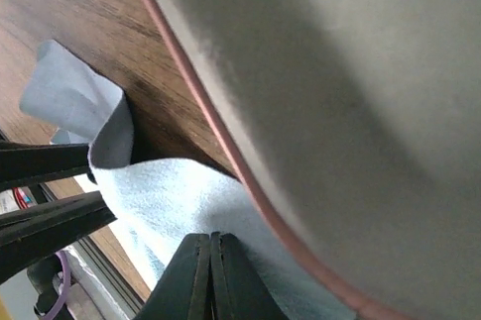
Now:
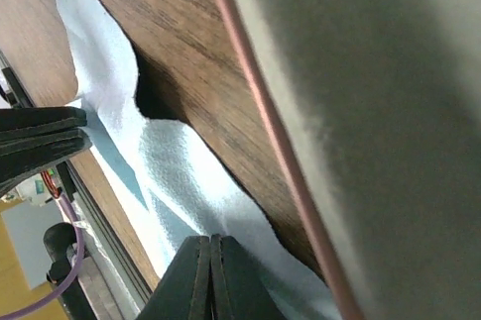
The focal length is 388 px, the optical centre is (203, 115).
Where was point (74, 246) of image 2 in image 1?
[60, 275]
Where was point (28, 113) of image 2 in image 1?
moved
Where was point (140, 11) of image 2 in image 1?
[85, 7]
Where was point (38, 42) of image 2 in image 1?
out of view
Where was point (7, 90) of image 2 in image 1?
out of view
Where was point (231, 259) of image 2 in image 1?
on the gripper
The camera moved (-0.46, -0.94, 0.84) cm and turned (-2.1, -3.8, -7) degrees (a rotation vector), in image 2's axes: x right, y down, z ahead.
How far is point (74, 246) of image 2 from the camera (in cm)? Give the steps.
In image 1: (60, 275)
Lens distortion: small
Without the rotation = (60, 275) rotated by (2.1, 3.8, 7) degrees = (73, 239)
Parallax in y = 239 - 246 = -7 px, too small to triangulate
Depth by eye ≈ 64.6 cm
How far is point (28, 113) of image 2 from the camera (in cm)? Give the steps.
In image 1: it moved, so can't triangulate
Depth by eye ≈ 11.0 cm
